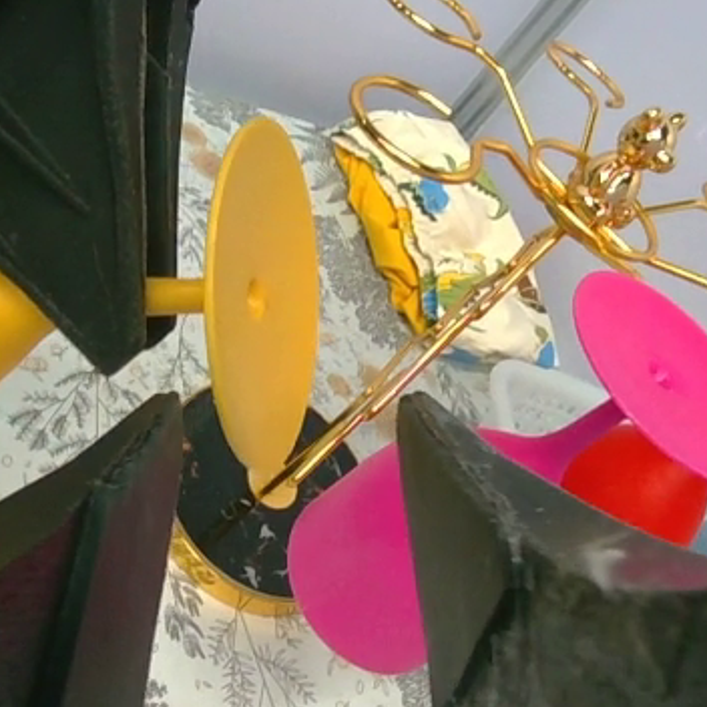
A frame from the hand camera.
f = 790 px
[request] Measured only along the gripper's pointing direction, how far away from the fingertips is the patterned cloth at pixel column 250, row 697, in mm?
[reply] 31 mm
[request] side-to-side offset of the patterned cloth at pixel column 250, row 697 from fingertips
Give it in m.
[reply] left: 0.024 m
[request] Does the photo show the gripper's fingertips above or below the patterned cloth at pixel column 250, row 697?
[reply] above
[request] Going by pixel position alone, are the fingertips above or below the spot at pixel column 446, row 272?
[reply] below
